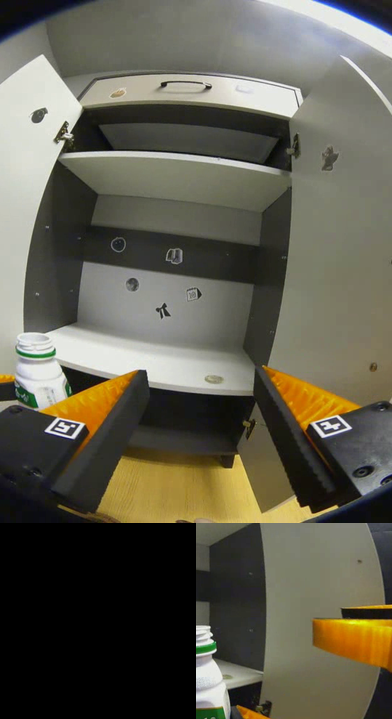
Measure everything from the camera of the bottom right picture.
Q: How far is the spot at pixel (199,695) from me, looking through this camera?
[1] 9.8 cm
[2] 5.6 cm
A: [1] 9.8 cm
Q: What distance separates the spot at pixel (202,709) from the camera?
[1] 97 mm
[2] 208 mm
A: [1] 97 mm
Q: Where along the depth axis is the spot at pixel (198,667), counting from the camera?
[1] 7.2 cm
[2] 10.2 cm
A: [2] 10.2 cm
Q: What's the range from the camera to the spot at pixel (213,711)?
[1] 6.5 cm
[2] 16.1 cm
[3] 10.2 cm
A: [3] 10.2 cm
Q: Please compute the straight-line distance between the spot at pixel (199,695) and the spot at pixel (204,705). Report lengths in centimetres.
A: 0.8 cm
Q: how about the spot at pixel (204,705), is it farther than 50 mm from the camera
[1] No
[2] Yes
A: [2] Yes
